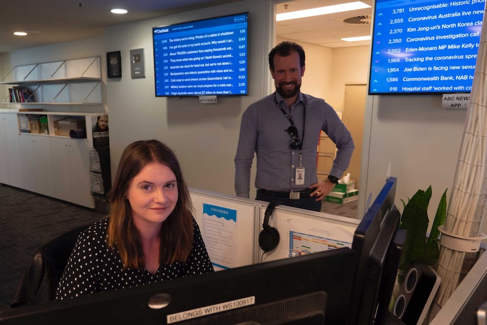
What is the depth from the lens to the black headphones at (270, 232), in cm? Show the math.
Edges: (269, 203), (268, 252)
Real size parallel to the image plane ≈ 18.2 cm
Size in pixels = sqrt((269 - 268)^2 + (252 - 203)^2) = 49 px
Focal length ≈ 360 px
Depth = focal length * real size / size in pixels = 360 * 18.2 / 49 = 133.7 cm
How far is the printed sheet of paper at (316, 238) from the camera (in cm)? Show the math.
Edges: (288, 236), (353, 233)
Real size parallel to the image plane ≈ 22.8 cm
Size in pixels = sqrt((353 - 288)^2 + (236 - 233)^2) = 65 px
Depth = focal length * real size / size in pixels = 360 * 22.8 / 65 = 126.3 cm
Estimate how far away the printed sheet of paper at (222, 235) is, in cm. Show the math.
Edges: (220, 206), (219, 267)
Real size parallel to the image plane ≈ 25.8 cm
Size in pixels = sqrt((220 - 219)^2 + (267 - 206)^2) = 61 px
Depth = focal length * real size / size in pixels = 360 * 25.8 / 61 = 152.3 cm
